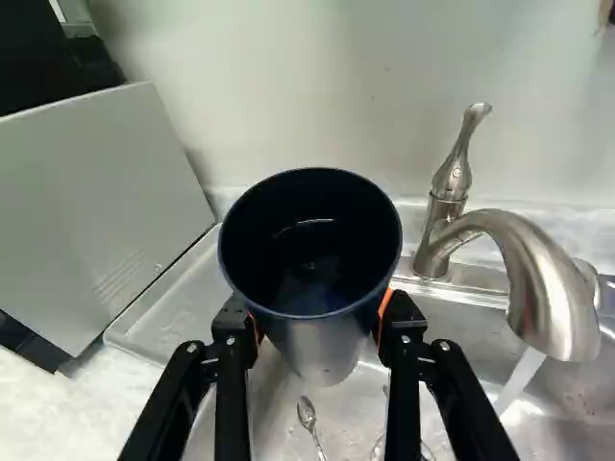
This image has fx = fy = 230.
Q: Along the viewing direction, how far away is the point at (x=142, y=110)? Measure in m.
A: about 0.373 m
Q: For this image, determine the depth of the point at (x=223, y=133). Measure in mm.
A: about 482 mm
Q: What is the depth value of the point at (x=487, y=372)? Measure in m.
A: about 0.428 m
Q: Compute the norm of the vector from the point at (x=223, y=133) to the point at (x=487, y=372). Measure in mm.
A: about 704 mm
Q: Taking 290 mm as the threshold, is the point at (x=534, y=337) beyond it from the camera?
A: no
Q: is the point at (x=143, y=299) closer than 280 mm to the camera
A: no
